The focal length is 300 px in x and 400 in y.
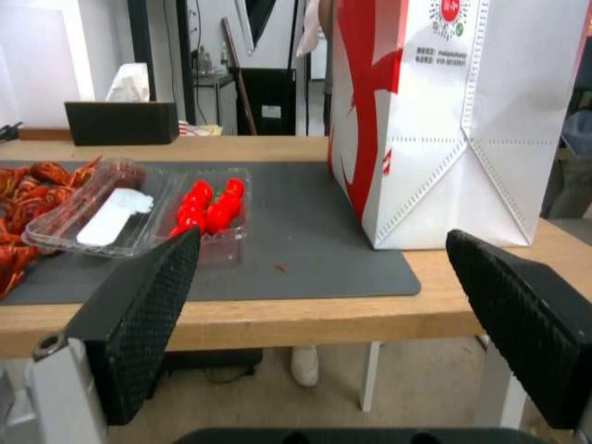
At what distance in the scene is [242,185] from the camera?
17.47 inches

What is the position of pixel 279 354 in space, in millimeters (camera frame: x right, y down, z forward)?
(-86, 445, 1331)

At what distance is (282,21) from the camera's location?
2.67m

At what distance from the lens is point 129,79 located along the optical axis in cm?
74.5

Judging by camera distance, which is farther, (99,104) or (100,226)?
(99,104)

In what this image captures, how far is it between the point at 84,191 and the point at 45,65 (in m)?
0.59

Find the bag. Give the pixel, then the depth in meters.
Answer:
(432, 124), 0.310 meters

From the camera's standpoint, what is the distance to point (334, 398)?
1.18 metres

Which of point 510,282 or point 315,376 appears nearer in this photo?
point 510,282

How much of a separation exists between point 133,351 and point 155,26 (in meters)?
1.16

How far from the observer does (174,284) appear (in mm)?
99

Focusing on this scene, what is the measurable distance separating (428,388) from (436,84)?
3.831 ft

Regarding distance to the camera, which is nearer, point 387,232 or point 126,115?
point 387,232

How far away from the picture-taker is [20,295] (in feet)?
0.87

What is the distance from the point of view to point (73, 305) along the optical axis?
259 mm

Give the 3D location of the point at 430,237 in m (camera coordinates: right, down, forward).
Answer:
(0.154, 0.014, 0.349)

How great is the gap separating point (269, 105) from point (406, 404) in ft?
7.29

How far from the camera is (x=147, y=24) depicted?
0.91 m
